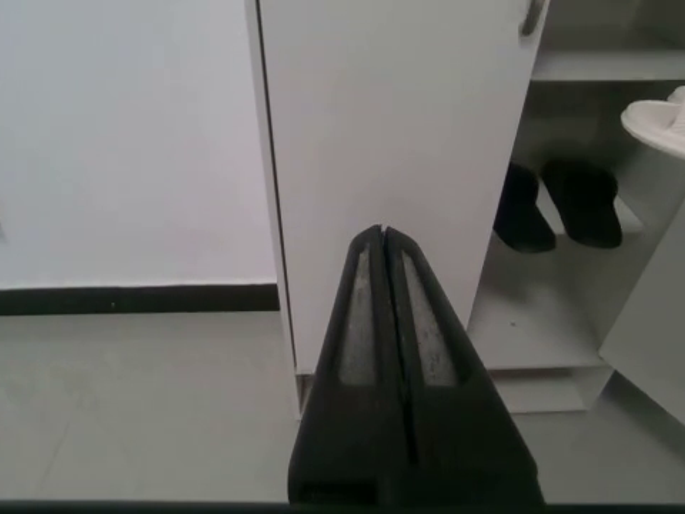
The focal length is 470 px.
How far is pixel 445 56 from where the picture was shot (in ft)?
1.301

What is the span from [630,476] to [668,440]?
0.344ft

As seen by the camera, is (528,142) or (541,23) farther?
(528,142)

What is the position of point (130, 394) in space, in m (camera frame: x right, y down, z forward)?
(-0.360, 0.234, 0.788)

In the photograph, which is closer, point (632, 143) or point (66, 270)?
point (632, 143)

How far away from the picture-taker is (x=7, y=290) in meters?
0.878

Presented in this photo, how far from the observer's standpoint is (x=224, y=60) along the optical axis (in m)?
0.645

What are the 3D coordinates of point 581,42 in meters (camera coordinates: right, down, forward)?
(0.283, -0.255, 0.553)

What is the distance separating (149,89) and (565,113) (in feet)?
2.015

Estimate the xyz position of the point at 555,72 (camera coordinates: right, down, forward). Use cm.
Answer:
(21.2, -18.4, 46.4)

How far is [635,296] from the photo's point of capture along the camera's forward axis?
0.604 m

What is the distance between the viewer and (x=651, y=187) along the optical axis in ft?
1.942

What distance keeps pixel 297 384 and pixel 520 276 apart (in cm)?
43.2

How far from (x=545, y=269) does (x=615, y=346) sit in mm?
211

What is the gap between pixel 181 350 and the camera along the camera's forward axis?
85.4 centimetres

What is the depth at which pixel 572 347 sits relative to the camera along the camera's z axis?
28.00 inches

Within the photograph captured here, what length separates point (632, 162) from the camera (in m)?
0.631

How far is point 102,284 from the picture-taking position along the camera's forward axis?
883mm

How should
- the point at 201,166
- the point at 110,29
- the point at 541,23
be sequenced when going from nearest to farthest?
the point at 541,23 → the point at 110,29 → the point at 201,166

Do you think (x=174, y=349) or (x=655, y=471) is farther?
(x=174, y=349)

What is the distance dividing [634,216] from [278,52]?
517 mm

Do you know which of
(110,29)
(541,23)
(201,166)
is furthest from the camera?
(201,166)

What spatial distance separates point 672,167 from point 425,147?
12.96 inches
